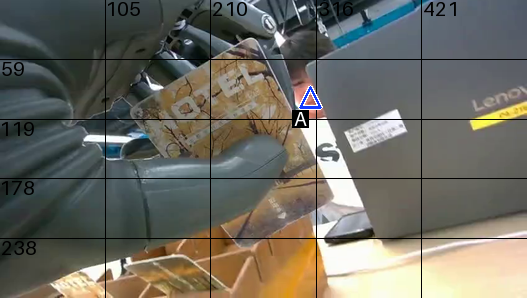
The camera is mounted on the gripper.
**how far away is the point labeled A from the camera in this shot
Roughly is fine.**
0.80 meters

